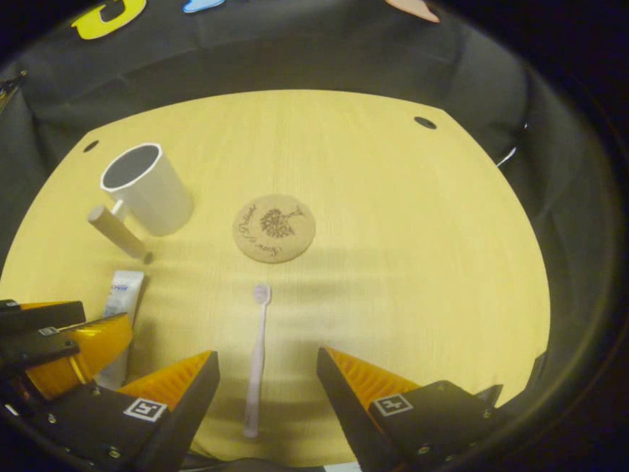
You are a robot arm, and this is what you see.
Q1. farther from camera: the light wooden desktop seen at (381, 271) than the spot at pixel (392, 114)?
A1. nope

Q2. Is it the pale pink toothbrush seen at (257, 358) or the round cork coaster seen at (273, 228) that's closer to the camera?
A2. The pale pink toothbrush is the nearer one.

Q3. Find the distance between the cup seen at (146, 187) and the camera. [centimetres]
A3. 15.7 cm or so.

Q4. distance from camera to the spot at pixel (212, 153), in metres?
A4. 0.325 m or so.

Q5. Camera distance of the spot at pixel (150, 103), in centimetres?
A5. That's 46.1 cm.

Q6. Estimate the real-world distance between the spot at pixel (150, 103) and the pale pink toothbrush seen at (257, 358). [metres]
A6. I'd say 0.785 m.

